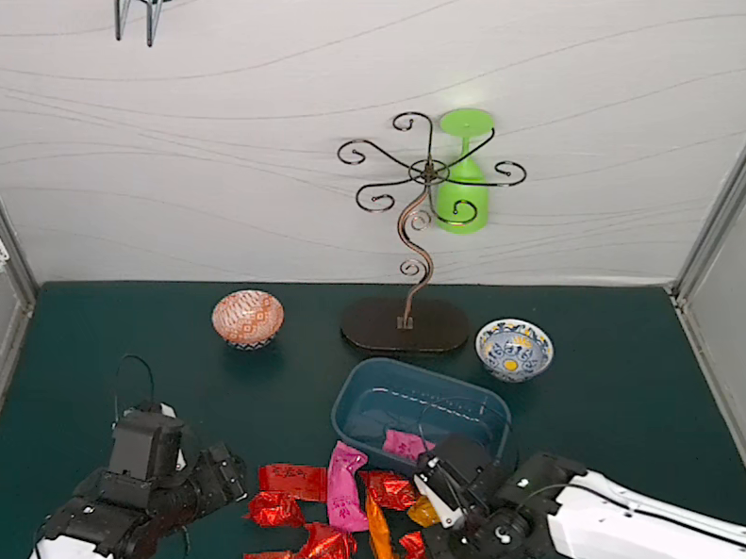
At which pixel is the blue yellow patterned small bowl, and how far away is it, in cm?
(520, 350), 113.5 cm
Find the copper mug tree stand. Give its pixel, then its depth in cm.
(404, 324), 117.1 cm
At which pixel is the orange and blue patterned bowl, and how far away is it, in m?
(247, 318), 1.177 m
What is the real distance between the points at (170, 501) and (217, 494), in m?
0.069
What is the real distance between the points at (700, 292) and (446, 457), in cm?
82.6
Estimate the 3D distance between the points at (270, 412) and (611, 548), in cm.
54.6
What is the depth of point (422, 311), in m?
1.151
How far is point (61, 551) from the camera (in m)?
0.560
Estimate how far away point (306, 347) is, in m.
1.163
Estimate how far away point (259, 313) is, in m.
1.177
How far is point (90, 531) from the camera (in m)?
0.591
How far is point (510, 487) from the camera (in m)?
0.618
